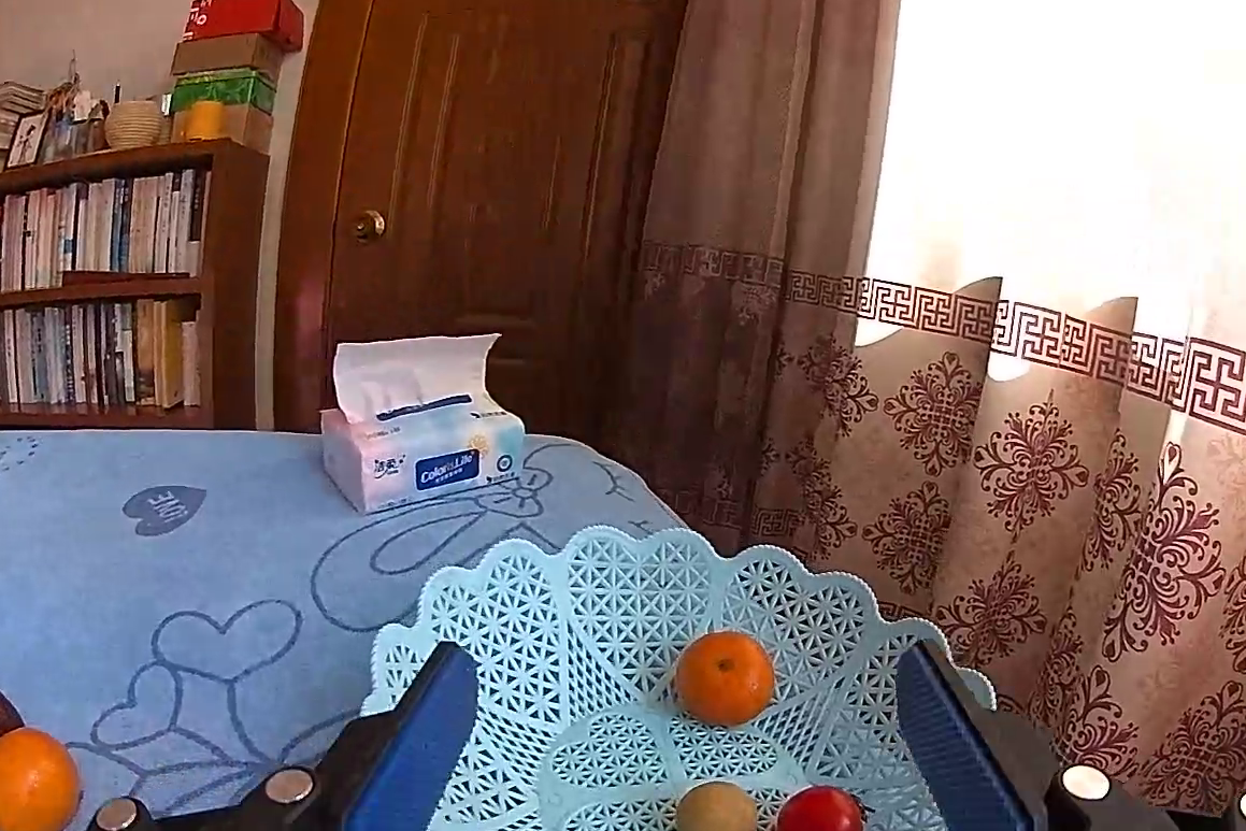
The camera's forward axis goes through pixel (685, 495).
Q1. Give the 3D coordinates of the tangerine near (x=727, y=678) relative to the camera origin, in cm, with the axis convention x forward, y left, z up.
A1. [25.1, -1.8, -7.9]

